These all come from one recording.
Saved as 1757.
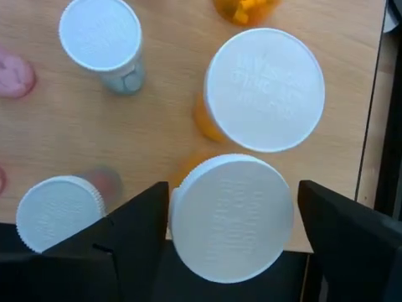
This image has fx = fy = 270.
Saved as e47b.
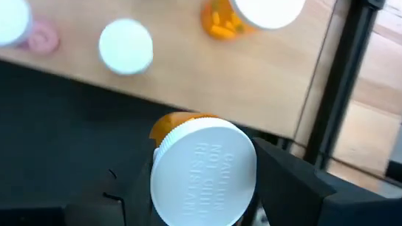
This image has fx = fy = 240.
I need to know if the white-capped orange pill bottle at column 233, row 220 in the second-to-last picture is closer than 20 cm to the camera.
Yes
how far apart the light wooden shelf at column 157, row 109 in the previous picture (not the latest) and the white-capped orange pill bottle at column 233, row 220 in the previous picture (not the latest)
9 cm
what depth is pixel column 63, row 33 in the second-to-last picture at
9 cm
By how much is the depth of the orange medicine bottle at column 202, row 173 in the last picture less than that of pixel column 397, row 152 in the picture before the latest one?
12 cm
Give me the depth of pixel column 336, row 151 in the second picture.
29 cm
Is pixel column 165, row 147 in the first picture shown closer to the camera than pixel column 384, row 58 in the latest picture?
Yes
